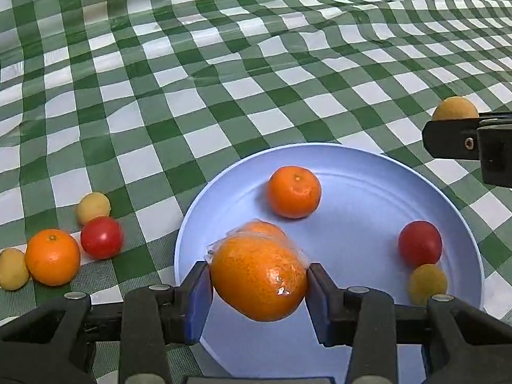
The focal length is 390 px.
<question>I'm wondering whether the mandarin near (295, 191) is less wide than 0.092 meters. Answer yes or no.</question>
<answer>Yes.</answer>
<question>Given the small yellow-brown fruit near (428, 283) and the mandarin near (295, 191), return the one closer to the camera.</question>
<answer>The small yellow-brown fruit.</answer>
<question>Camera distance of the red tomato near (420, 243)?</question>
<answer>0.234 meters.</answer>
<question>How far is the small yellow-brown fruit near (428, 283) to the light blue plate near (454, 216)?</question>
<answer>0.062 meters.</answer>
